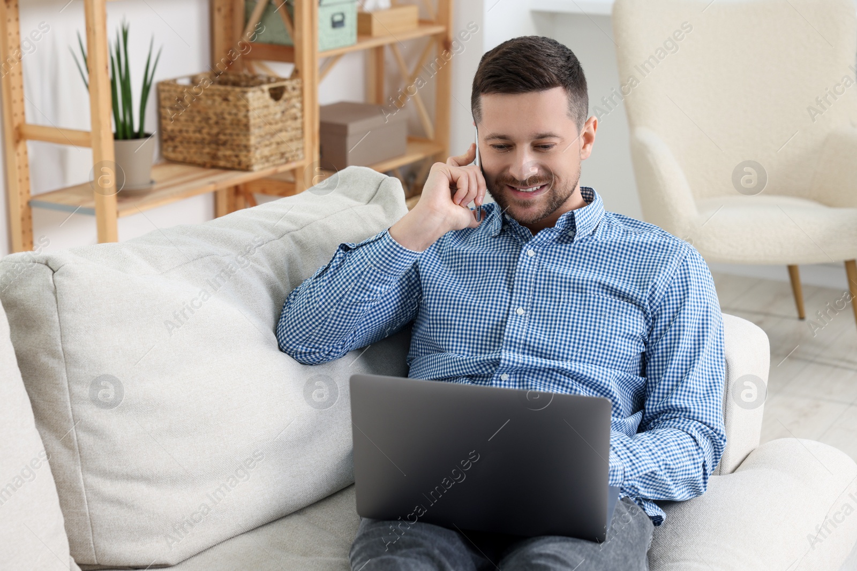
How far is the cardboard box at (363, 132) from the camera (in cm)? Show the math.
Endpoints: (319, 134), (407, 134)
Real size ≈ 30.2 cm
Size in the image = 407 - 319 = 88 px
Focal length ≈ 900 px
Depth = focal length · real size / size in the image = 900 · 30.2 / 88 = 308.9 cm
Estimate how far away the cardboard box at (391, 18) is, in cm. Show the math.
Endpoints: (357, 25), (418, 17)
Real size ≈ 22.1 cm
Size in the image = √((418 - 357)² + (25 - 17)²) = 62 px
Depth = focal length · real size / size in the image = 900 · 22.1 / 62 = 320.8 cm
